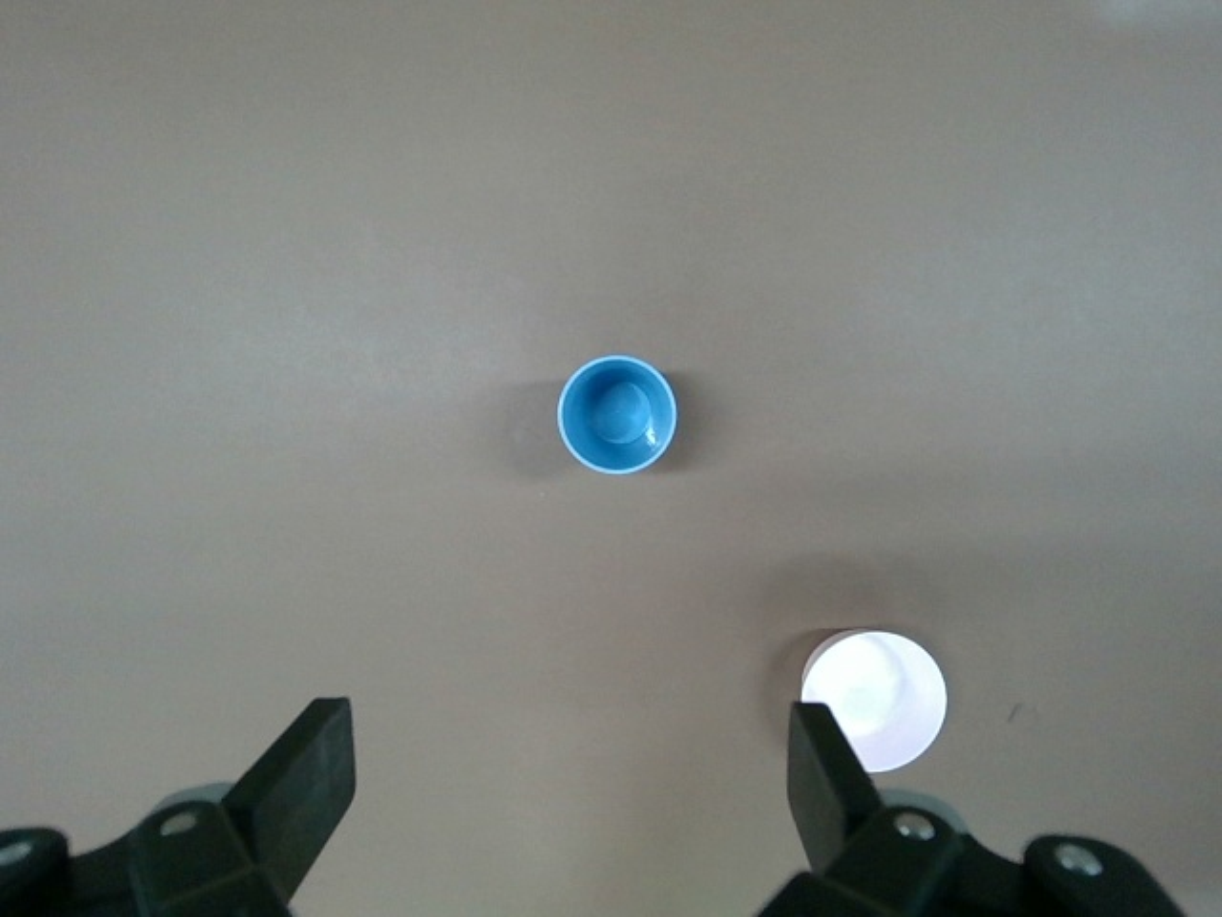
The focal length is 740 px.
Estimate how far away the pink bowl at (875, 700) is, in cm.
62.4
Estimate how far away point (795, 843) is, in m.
0.648
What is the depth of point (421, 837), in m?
0.650
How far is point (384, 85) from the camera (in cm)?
59.9
